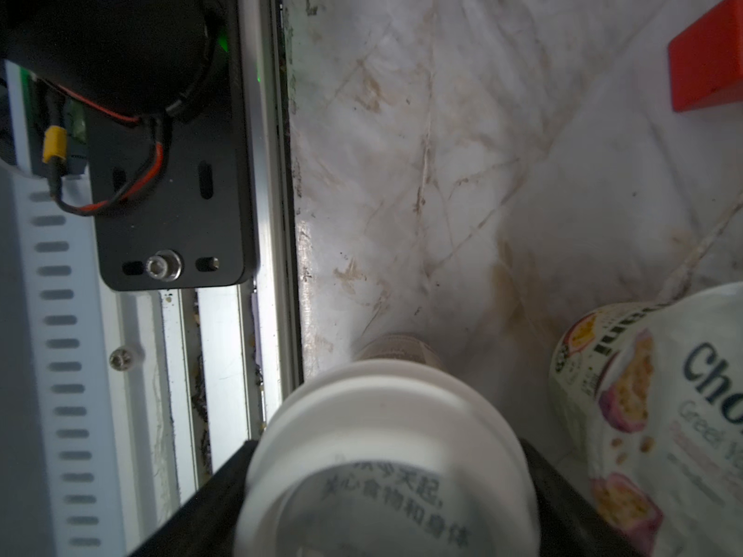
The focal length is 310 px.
**Question:** In gripper-forward terms, how far away is the metal rail at (269, 144) from the tips?
**Answer:** 10 centimeters.

**Question:** How far off is the Chobani cup at (720, 424) from whoever took this picture?
**Answer:** 9 centimeters.

**Question:** Based on this wrist cam shot, is the Chobani cup at (720, 424) left of where the TCP is now?
**Answer:** No.

**Question:** how do i move the hand so it points straight at the metal rail at (269, 144), left/right and up/down
**Answer:** Left 6 centimeters / up 7 centimeters.

